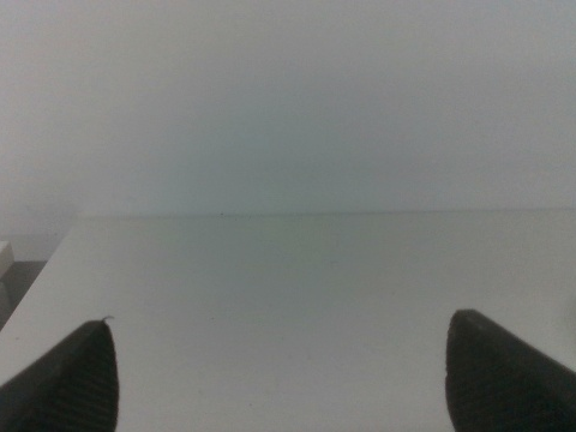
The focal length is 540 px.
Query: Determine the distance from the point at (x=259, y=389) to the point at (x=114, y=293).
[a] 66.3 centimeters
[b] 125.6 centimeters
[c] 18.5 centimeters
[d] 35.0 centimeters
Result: [c]
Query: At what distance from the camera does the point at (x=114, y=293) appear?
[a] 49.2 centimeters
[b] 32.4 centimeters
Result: [a]
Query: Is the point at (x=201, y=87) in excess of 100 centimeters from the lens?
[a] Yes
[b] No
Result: [b]
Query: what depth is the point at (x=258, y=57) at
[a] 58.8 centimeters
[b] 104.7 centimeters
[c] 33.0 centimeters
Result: [a]
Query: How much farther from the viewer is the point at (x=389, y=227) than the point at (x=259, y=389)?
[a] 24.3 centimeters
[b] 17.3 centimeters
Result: [a]
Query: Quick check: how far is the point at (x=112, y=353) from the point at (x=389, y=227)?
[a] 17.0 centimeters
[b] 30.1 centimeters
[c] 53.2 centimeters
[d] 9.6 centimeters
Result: [c]
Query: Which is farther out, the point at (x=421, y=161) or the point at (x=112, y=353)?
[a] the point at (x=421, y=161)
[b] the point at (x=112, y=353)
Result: [a]
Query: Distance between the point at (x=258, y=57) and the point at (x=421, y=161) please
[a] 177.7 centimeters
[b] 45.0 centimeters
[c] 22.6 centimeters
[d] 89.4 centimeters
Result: [c]
